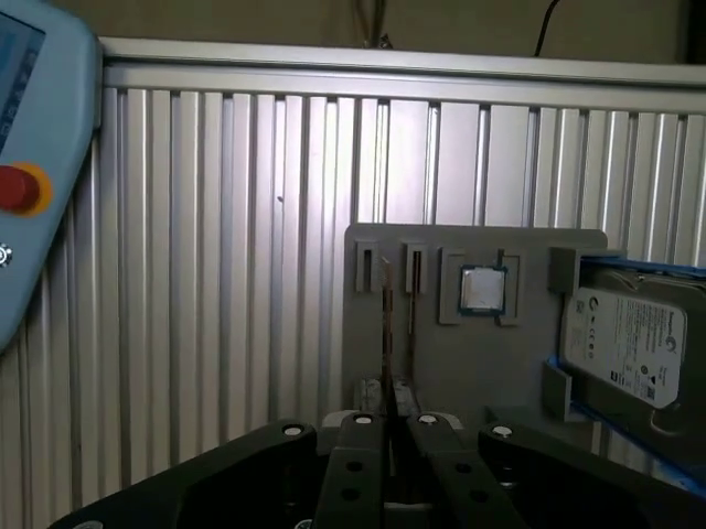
Report the depth value at the blue-framed hard drive at (624, 336). (in cm) Tell me briefly.
The depth is 26.4 cm.

i need the depth for the CPU chip at (483, 290)
(in cm) Tell me briefly.
32.6 cm or so.

How far does the blue-framed hard drive at (624, 336) sit from the gray holder at (485, 375)? (in cm) Tell me briefly.
approx 10.9 cm

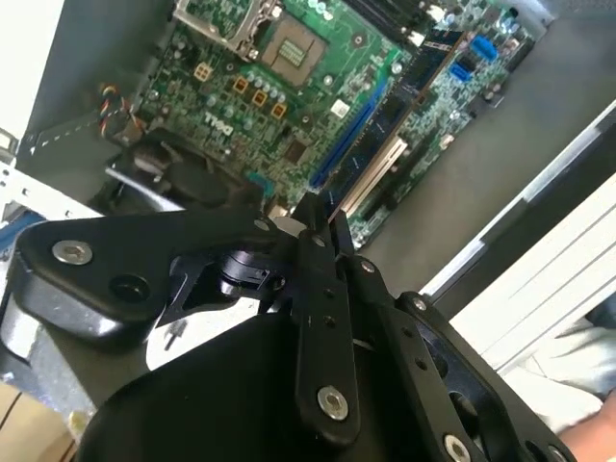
Report the depth value at the spot at (436, 106). (in cm) Tell me briefly.
The depth is 32.9 cm.

i need the depth for the ram at (404, 91)
(in cm) Tell me briefly.
14.3 cm or so.

How far does the spot at (436, 106) sit from the ram at (404, 91)? (in cm) Tell me briefly.
approx 20.8 cm

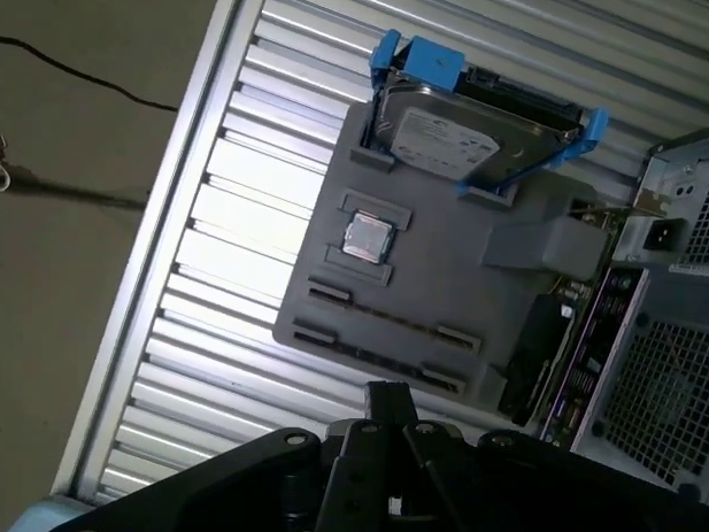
Report the depth value at the dark bluish-green ram stick at (395, 317). (in cm) Tell me briefly.
The depth is 36.9 cm.

i need the depth for the open computer case at (664, 372)
(in cm) Tell me briefly.
27.5 cm or so.

How far does the open computer case at (664, 372) sit from the grey plastic fixture tray at (446, 280)? (in cm) Tell me briefly.
approx 15.9 cm

